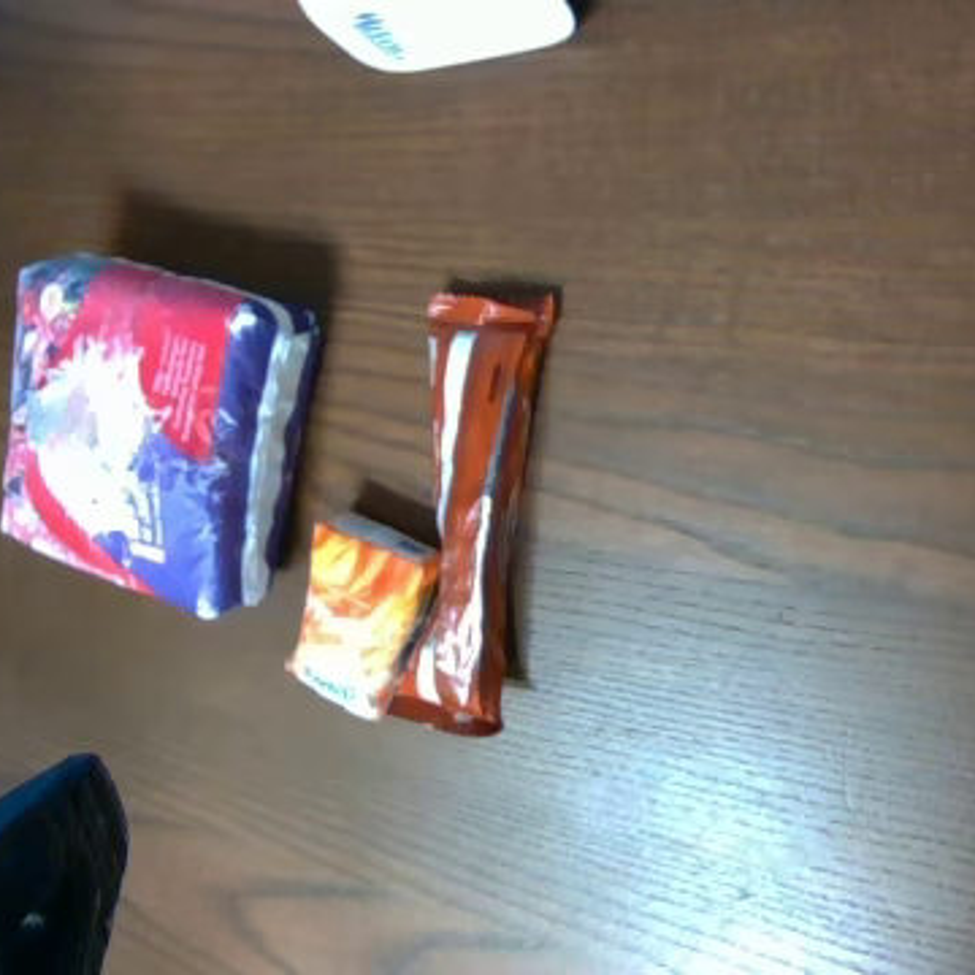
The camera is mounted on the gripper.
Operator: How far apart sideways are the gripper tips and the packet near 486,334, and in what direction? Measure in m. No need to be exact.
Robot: Approximately 0.02 m left.
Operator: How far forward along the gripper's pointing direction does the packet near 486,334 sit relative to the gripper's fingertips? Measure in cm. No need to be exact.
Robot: Estimated 26 cm.
